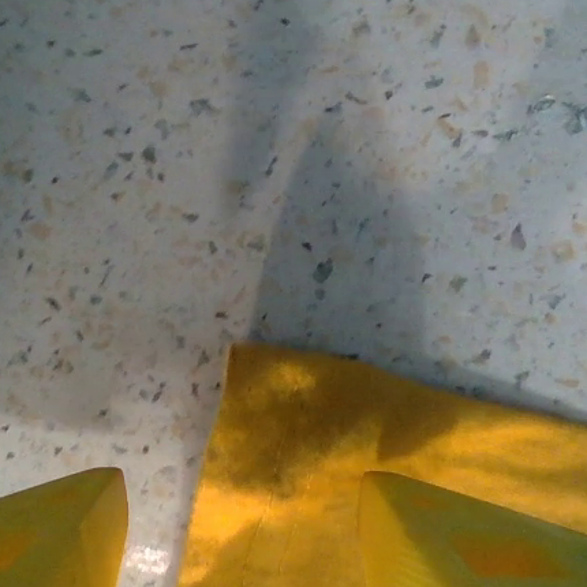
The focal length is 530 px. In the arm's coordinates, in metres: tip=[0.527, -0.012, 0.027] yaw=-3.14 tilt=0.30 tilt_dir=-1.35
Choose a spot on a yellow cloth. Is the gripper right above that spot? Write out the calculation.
Yellow cloth: at (307, 419)
Where the gripper would land: (244, 472)
Error right in the picture ≈ 0.011 m
Error up in the picture ≈ 0.011 m
Picture right, in the arm's axes = (cos(yaw), sin(yaw)) = (cos(-3.14), sin(-3.14)) = (-1.000, -0.002)
Picture up, in the arm's axes = (-sin(yaw), cos(yaw)) = (0.002, -1.000)
Move = error right × picture right + error up × picture up = 0.011 × (-1.000, -0.002) + 0.011 × (0.002, -1.000) = (-0.011, -0.011) m
Goal = tip + move = (0.527, -0.012) + (-0.011, -0.011) = (0.516, -0.023) m
Distance to move = √((-0.011)² + (-0.011)²) = 0.016 m
Lined up (within 0.02 m)? 0.016 < 0.02, so yes
